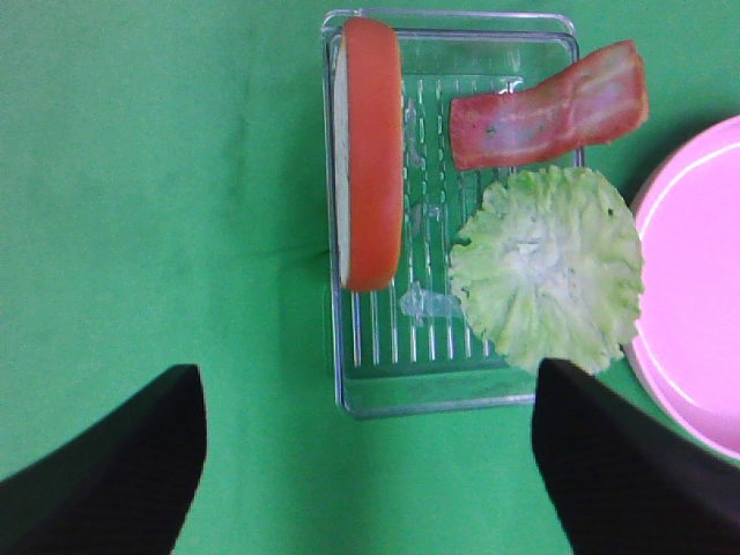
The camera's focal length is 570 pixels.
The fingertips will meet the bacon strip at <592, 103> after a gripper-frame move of 4.6 in right, 1.6 in up and 7.6 in forward.
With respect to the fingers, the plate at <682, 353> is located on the right.
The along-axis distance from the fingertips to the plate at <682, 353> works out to 7.9 in.
